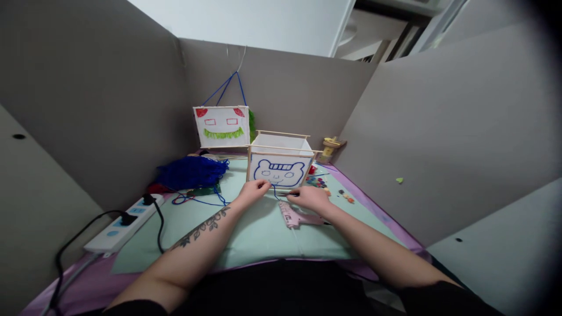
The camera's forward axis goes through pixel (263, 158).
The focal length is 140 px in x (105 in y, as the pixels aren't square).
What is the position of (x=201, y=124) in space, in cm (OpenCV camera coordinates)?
(-22.6, -16.5, 50.5)

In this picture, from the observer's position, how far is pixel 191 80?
57.0cm

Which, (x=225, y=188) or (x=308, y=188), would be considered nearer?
(x=308, y=188)

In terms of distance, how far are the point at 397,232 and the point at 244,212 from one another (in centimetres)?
44.9

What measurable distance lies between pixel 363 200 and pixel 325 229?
253mm

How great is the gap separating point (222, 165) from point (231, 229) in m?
0.296

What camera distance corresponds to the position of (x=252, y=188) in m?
0.380

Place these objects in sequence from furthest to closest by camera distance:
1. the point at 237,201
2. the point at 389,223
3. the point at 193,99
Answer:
the point at 193,99
the point at 389,223
the point at 237,201

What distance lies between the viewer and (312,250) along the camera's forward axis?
32.4 centimetres

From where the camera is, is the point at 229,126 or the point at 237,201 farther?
the point at 229,126

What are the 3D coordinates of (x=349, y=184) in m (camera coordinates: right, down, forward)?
(0.379, 0.154, 0.608)

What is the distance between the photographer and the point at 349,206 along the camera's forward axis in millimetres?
486

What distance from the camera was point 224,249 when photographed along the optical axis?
293 mm

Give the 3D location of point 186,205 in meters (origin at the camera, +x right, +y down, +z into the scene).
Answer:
(-0.222, 0.184, 0.403)

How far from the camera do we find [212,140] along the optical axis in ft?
1.747

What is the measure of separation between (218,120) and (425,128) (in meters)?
0.750

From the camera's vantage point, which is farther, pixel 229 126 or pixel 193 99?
pixel 193 99

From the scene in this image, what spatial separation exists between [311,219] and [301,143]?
377mm

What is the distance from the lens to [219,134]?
0.524m

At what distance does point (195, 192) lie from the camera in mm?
451

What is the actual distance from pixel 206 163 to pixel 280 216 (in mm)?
349

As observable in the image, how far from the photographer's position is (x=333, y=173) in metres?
0.692

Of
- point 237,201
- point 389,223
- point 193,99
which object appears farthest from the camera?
point 193,99
